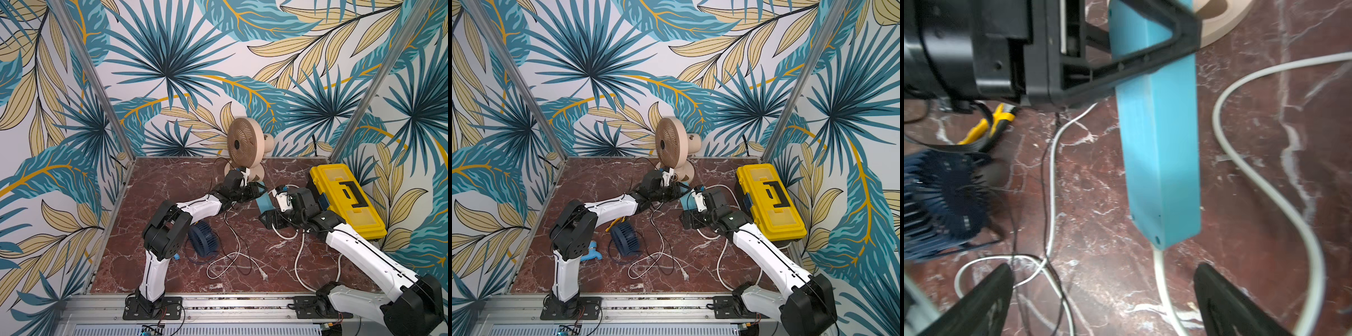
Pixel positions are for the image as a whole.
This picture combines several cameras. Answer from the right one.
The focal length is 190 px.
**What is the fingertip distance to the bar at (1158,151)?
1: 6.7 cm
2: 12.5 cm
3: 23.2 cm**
1

